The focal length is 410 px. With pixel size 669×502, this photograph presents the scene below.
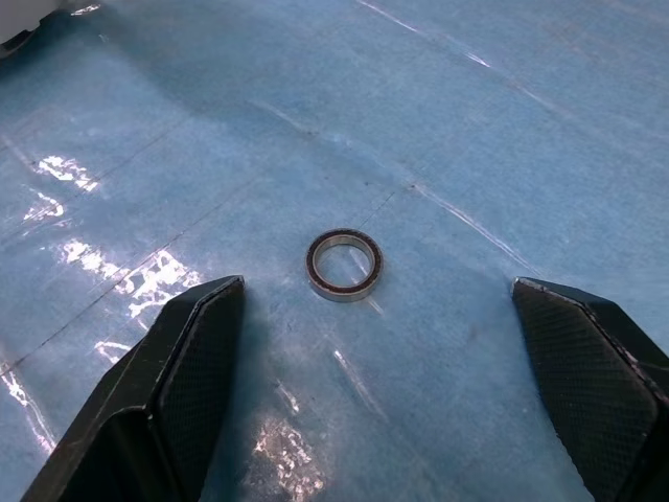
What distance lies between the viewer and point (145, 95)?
15.2 centimetres

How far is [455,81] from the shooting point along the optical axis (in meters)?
0.156

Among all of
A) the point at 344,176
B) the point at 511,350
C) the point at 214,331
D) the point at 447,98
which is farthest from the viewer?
the point at 447,98

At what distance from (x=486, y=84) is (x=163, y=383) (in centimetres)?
15.0

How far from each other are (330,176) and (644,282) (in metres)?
0.092

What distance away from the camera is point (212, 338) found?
78mm

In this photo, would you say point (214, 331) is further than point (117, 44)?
No

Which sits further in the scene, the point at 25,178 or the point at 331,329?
the point at 25,178

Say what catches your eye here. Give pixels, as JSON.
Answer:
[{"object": "small metal ring", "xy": [345, 264]}]

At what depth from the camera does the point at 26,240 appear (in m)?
0.122

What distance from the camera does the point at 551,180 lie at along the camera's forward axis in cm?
12.9

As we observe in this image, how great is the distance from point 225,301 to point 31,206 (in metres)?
0.086

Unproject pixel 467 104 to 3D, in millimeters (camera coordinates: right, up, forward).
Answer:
(50, 54, 149)

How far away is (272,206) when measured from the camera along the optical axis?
124 mm

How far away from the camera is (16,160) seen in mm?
139

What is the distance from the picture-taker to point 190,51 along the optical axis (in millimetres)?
165

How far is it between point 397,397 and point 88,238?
97 millimetres

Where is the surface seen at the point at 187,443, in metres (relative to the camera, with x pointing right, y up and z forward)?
(-0.023, -0.031, 0.067)
